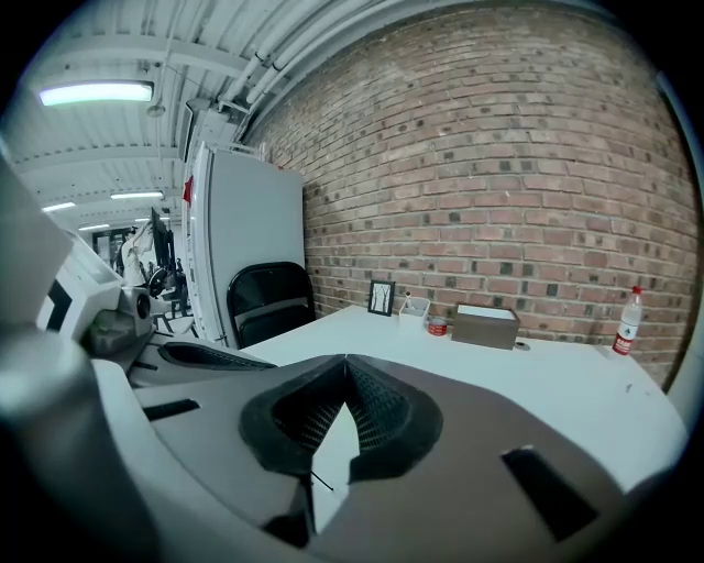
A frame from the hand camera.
<question>Find the distance between the spot at (385, 280) and the camera. (in cm) No need to be exact.</question>
<answer>About 73 cm.</answer>
<question>From the camera, how far is the spot at (466, 300)? (in cm) No need to be exact.</question>
<answer>About 53 cm.</answer>
<question>camera to the spot at (397, 268) distance pls
(in cm) No need to be exact.</question>
<answer>About 69 cm.</answer>
<question>From where the camera is, is the spot at (218, 174) the more distant one compared to the spot at (446, 364)? True or false?</question>
<answer>True.</answer>
